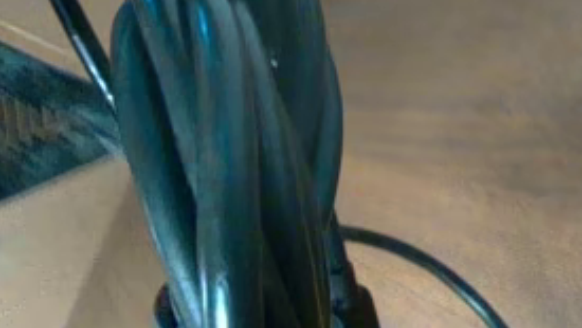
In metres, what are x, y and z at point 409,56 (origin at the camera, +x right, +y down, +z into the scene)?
(0.075, -0.069, 0.433)

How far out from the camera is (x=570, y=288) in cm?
26.5

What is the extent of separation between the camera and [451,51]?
0.396m

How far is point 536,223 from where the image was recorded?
0.957 ft

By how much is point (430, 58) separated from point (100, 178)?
0.564 m

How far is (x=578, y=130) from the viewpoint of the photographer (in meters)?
0.292

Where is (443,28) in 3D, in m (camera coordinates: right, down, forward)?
(0.092, -0.082, 0.413)

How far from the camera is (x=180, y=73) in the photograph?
0.266 feet

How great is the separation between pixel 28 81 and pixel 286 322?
0.559ft

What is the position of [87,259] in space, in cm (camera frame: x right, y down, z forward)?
(-25.7, 12.0, 87.4)

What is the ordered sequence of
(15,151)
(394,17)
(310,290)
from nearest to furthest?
(310,290)
(15,151)
(394,17)

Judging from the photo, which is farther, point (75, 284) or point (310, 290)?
point (75, 284)

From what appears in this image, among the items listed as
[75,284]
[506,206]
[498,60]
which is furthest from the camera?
[75,284]

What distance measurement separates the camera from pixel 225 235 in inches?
2.66

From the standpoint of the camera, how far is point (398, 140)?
40.5cm

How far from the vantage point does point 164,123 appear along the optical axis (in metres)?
0.080

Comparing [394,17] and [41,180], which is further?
[394,17]

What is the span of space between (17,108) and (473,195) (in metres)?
0.212

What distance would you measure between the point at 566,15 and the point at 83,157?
23.6 cm

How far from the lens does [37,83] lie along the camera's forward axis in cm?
21.3

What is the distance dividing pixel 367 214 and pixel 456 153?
7.1 cm
